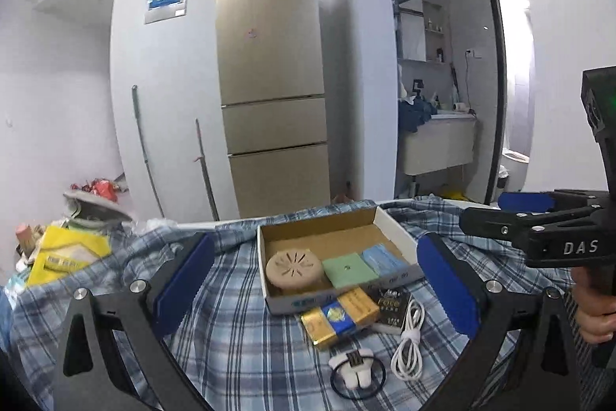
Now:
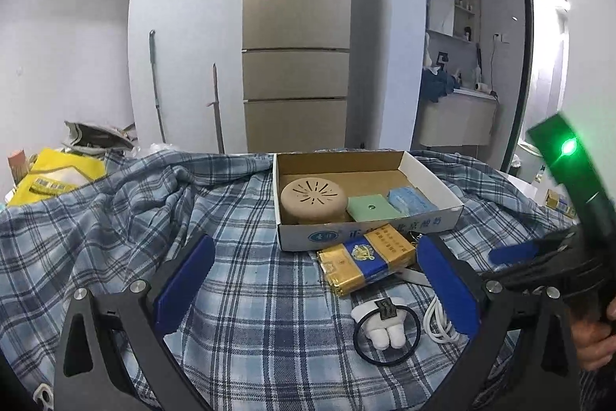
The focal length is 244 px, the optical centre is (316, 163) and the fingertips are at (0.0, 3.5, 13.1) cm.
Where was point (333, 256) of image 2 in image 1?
[312, 318]
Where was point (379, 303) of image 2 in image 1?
[349, 355]
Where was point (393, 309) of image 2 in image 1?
[360, 359]
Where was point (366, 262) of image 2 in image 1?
[338, 322]
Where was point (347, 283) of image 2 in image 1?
[323, 340]
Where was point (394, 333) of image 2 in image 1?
[362, 376]
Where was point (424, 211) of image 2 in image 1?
[392, 269]
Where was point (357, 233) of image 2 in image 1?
[331, 296]
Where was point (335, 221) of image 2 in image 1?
[312, 290]
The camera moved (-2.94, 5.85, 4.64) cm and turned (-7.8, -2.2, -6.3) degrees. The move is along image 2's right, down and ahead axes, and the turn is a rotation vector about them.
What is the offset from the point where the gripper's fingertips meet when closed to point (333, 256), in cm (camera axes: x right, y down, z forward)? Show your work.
Match in image 1: (312, 318)
Lens distortion: too large to triangulate
Estimated depth ≈ 22.5 cm
Right of the camera ≈ 1.6 cm
Down from the camera ≈ 9.0 cm
From the fingertips = (right, down, depth) - fingertips = (1.6, 9.0, 22.5) - (0.0, 3.5, 13.1) = (1.6, 5.5, 9.4) cm
Between the fingers? no
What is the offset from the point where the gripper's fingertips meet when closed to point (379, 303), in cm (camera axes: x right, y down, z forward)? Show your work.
Match in image 1: (349, 355)
Lens distortion: too large to triangulate
Estimated depth ≈ 17.0 cm
Right of the camera ≈ 5.1 cm
Down from the camera ≈ 11.4 cm
From the fingertips = (right, down, depth) - fingertips = (5.1, 11.4, 17.0) - (0.0, 3.5, 13.1) = (5.1, 7.9, 3.9) cm
Between the fingers? no
